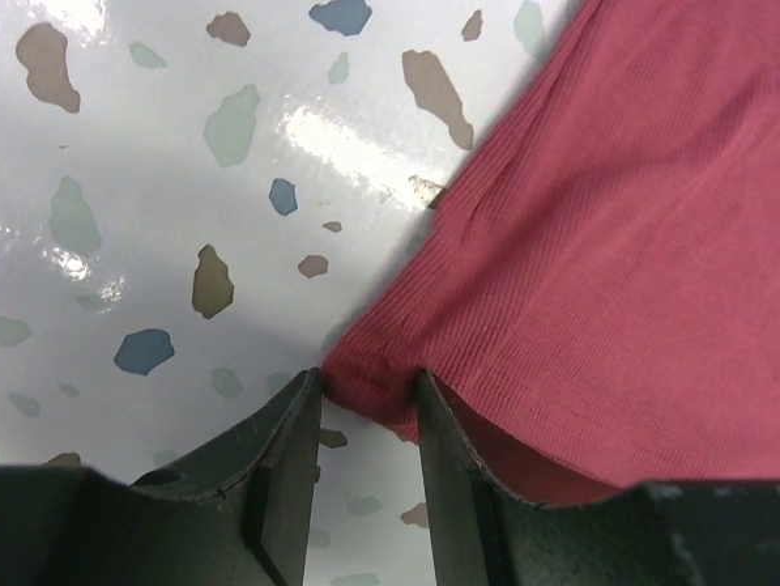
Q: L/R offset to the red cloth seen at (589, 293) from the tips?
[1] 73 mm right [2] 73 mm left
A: 1
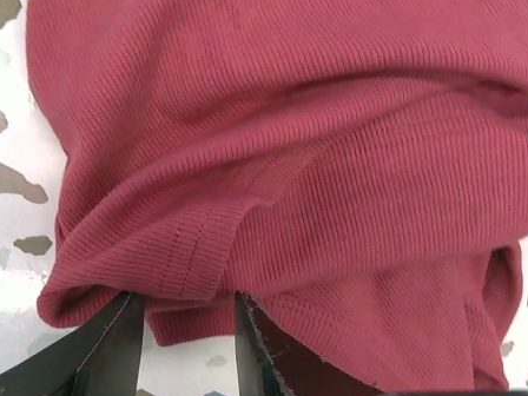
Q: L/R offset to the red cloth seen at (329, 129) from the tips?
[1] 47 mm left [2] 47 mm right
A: 2
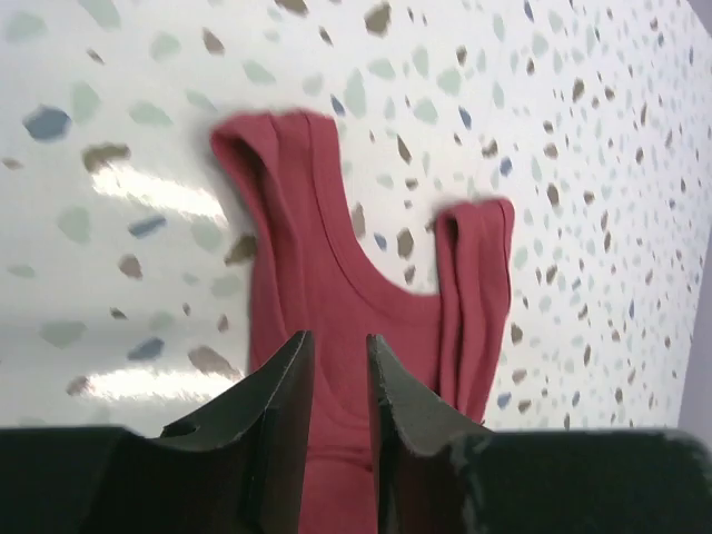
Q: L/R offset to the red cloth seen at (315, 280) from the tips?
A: 18 mm left
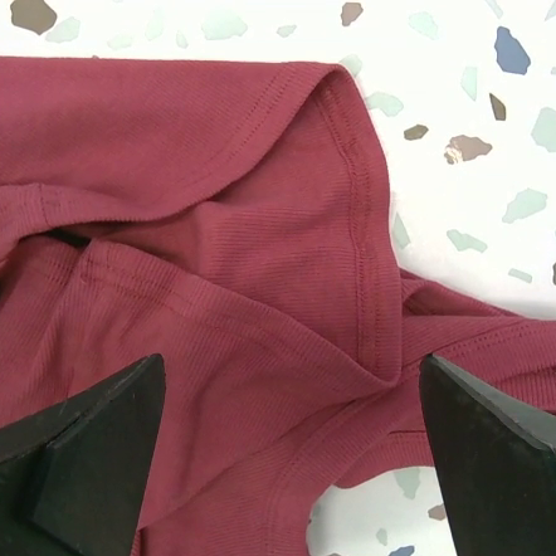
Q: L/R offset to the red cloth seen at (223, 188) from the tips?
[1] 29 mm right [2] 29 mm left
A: 2
